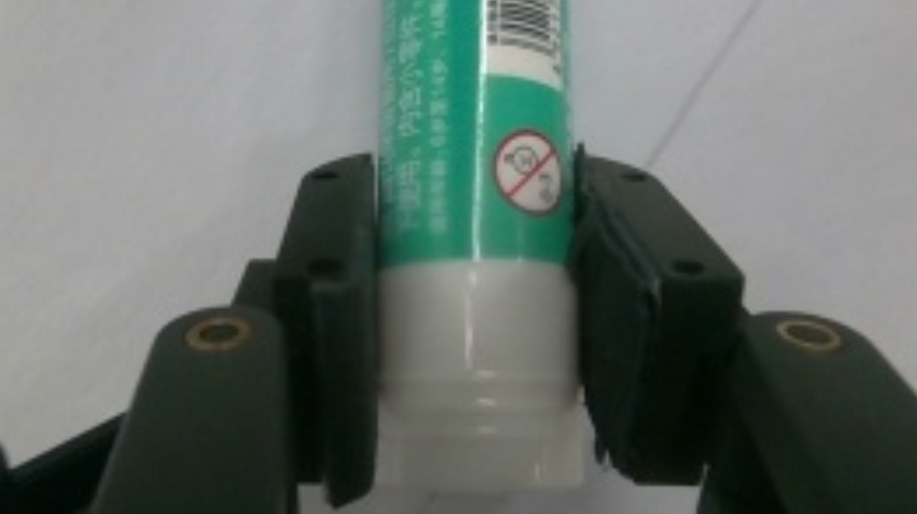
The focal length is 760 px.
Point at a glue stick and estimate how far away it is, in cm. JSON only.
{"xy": [477, 375], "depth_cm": 8.4}
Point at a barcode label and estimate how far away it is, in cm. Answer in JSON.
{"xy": [526, 1], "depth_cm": 9.1}
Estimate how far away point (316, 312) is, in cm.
7.4
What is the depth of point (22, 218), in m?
0.115
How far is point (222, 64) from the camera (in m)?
0.120
